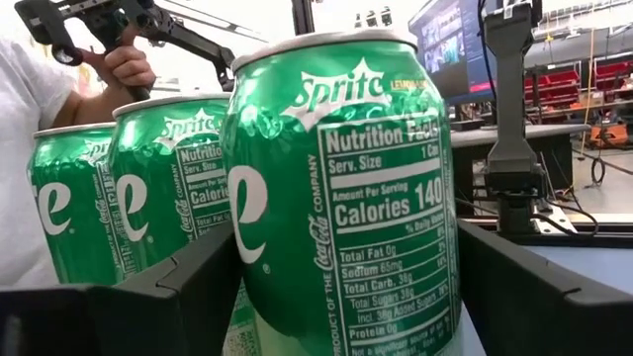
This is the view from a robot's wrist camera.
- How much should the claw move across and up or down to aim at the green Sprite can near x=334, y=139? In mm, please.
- left by 7 mm, then up by 40 mm
